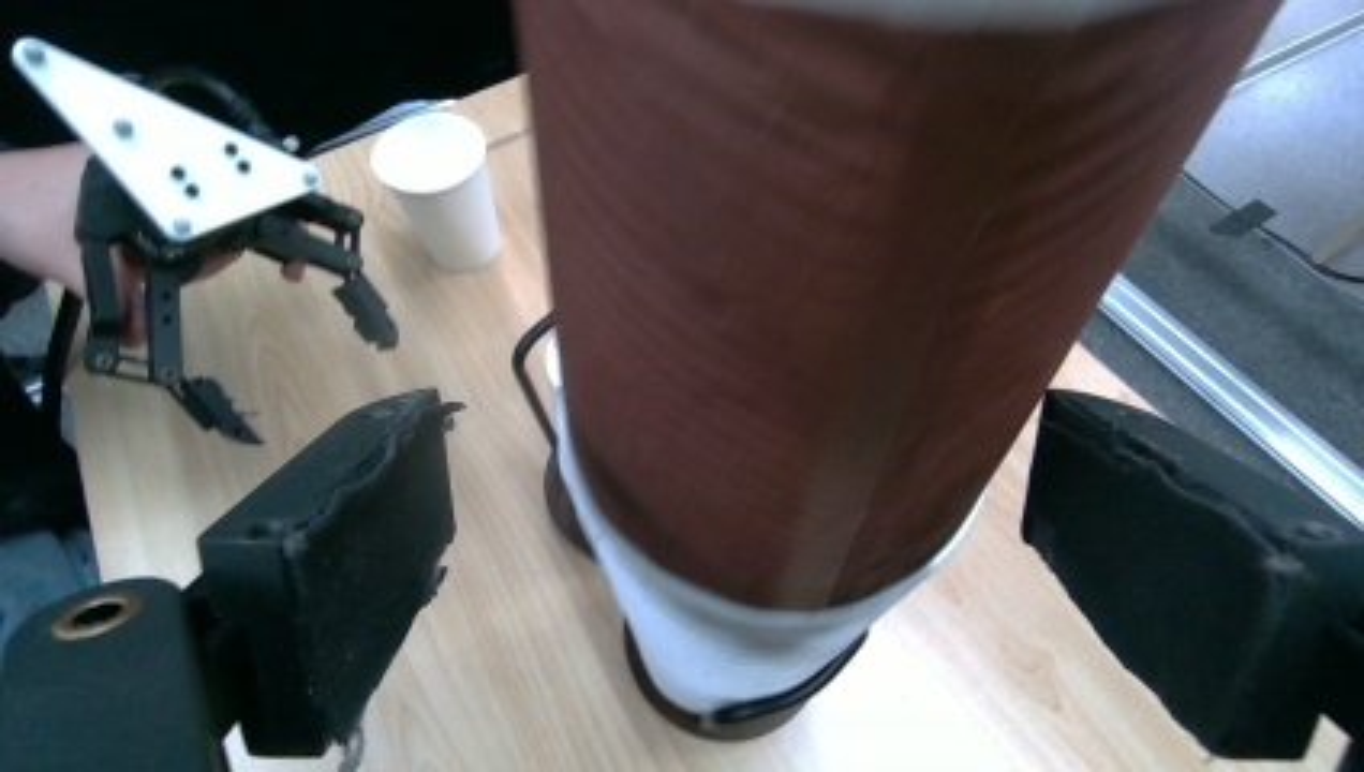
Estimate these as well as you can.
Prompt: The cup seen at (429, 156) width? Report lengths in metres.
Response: 0.062 metres

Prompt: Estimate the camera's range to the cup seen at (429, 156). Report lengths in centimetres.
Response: 48.7 centimetres

